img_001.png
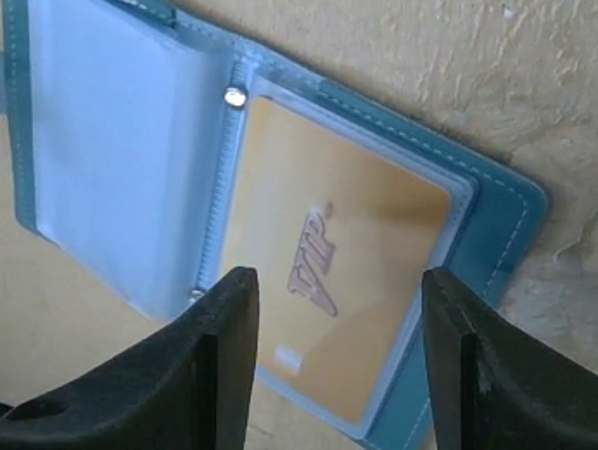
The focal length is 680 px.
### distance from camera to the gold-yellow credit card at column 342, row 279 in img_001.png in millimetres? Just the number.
183

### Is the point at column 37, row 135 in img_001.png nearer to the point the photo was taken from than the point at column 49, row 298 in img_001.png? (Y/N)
Y

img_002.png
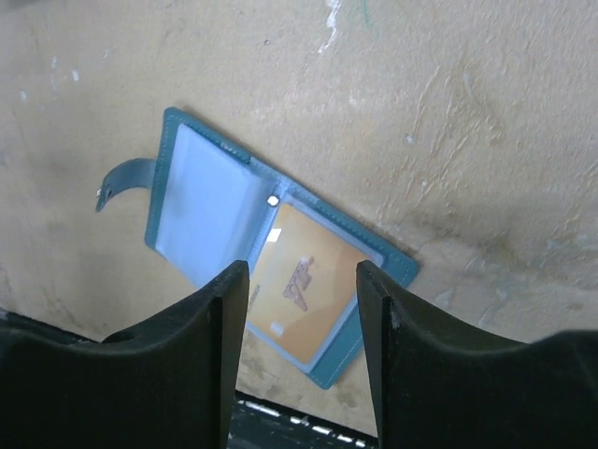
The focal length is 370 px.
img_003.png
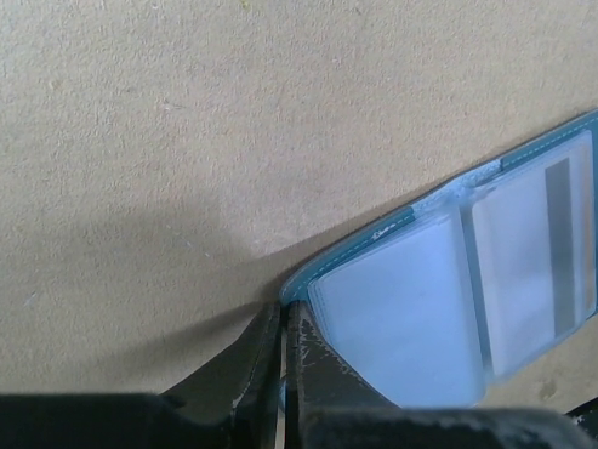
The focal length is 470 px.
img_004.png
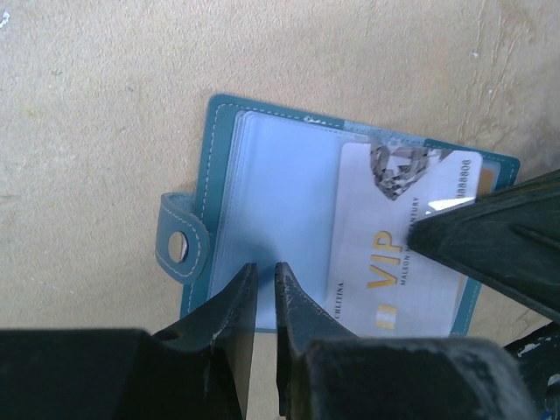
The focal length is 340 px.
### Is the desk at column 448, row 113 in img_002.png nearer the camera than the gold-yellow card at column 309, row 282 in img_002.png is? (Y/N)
Y

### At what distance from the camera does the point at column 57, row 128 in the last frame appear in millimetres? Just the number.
124

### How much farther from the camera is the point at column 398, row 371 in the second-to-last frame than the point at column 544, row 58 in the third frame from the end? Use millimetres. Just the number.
55

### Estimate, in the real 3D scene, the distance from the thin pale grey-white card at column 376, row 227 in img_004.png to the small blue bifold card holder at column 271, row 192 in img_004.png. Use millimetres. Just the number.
50

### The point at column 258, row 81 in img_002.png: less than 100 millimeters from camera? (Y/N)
N

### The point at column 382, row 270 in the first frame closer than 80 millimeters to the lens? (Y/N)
N

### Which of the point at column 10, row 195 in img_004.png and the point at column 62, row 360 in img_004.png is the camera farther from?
point at column 10, row 195 in img_004.png

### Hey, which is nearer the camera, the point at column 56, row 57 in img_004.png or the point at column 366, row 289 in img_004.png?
point at column 56, row 57 in img_004.png

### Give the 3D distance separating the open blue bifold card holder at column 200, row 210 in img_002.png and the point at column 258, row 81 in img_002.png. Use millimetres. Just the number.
80

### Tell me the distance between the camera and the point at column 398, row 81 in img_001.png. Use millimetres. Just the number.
151

